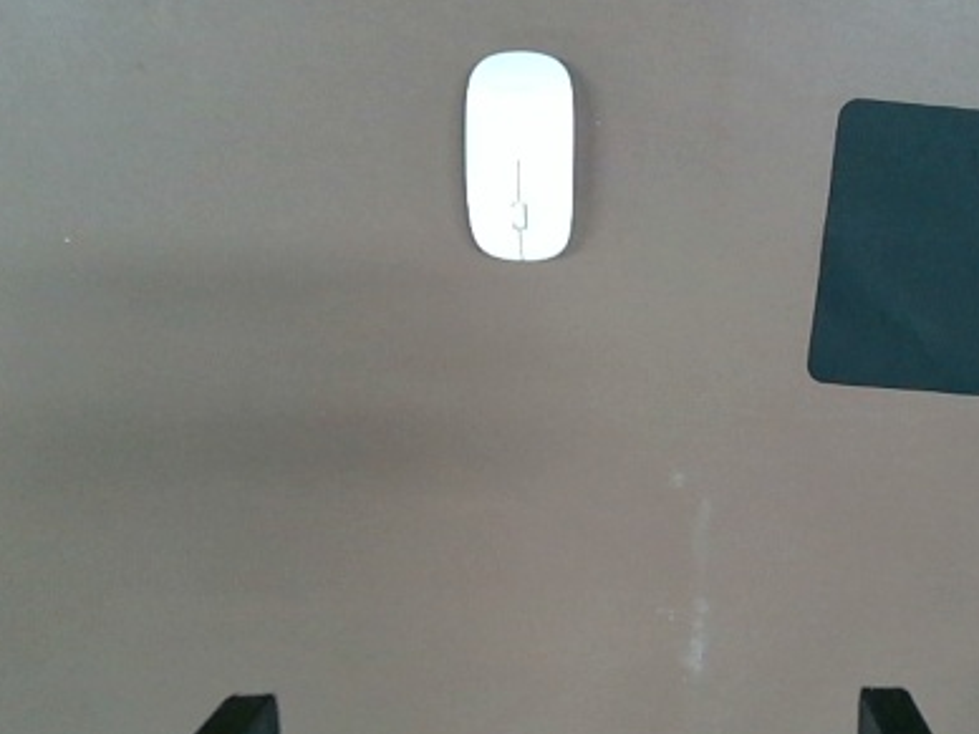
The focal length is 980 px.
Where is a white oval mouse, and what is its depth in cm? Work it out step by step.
Position in the image: (518, 89)
Edges: (519, 51), (519, 261)
Size in pixels = 261 - 51 = 210 px
Real size ≈ 11.3 cm
Depth = focal length · real size / size in pixels = 980 · 11.3 / 210 = 52.7 cm
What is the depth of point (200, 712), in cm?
63.4
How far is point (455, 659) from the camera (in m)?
0.624
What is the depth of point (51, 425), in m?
0.583
